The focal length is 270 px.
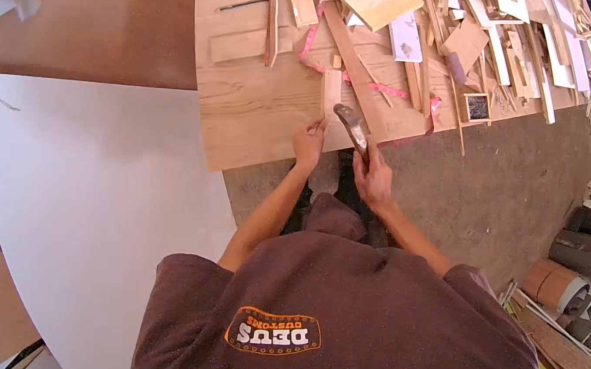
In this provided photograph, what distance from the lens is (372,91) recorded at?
684mm

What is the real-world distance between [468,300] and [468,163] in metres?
1.573

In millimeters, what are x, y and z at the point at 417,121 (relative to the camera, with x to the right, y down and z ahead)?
(354, -179, 713)

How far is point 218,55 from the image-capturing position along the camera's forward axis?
65.3cm

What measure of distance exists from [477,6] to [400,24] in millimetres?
363

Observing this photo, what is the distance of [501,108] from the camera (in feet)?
2.332

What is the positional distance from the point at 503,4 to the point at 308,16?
0.639 meters

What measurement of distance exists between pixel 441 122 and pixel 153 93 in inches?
46.43

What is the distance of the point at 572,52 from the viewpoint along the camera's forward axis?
53.0cm

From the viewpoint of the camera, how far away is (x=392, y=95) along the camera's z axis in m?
0.700

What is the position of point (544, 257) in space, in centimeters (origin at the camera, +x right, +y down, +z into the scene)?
(213.1, 77.2, 154.5)

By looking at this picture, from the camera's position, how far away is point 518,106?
71.4 centimetres

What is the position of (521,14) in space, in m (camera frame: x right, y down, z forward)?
(0.736, -0.536, 0.505)

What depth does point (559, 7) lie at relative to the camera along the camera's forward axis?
0.504 metres

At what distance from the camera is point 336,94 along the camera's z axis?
2.056ft

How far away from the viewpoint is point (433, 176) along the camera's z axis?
156.5 cm
